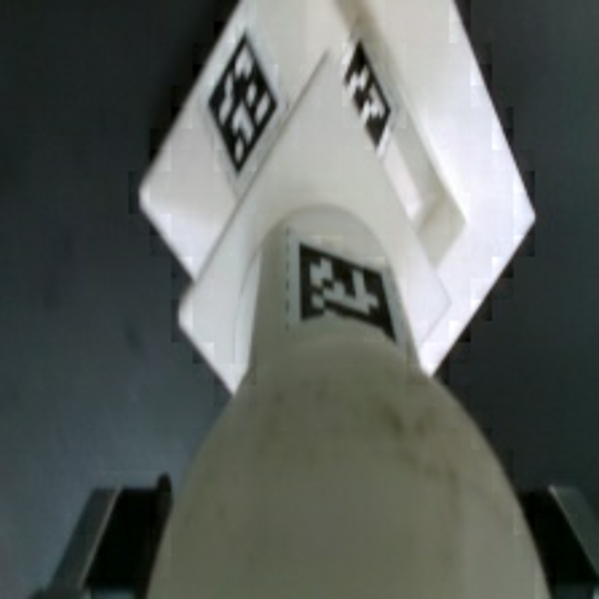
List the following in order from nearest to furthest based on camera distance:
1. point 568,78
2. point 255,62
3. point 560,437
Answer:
point 255,62
point 568,78
point 560,437

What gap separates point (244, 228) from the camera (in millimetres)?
115

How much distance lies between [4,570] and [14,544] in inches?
0.47

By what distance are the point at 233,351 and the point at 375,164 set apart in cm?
5.0

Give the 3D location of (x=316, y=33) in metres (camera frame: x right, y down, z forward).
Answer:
(0.005, -0.052, 0.149)

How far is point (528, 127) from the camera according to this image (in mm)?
186

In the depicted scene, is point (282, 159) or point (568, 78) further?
point (568, 78)

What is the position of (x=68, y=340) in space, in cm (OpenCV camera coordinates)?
(-10.2, 1.1, 18.4)

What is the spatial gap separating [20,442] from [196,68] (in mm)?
127

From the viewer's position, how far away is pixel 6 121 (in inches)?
6.34

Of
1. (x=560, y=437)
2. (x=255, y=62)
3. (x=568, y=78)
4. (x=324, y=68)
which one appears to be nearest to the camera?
(x=324, y=68)

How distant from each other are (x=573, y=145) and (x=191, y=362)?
181mm

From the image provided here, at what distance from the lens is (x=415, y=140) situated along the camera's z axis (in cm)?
16.9

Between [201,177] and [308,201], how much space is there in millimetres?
59

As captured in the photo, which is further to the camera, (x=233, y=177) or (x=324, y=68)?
(x=233, y=177)

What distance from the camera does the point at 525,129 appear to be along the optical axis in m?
0.186

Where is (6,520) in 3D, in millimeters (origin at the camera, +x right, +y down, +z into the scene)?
(-142, 61, 201)

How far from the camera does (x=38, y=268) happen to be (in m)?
0.176

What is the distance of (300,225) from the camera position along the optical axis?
0.368ft

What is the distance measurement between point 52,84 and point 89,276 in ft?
0.147

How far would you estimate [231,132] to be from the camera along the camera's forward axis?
153mm

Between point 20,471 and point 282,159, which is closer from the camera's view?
point 282,159

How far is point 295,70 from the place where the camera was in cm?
14.8
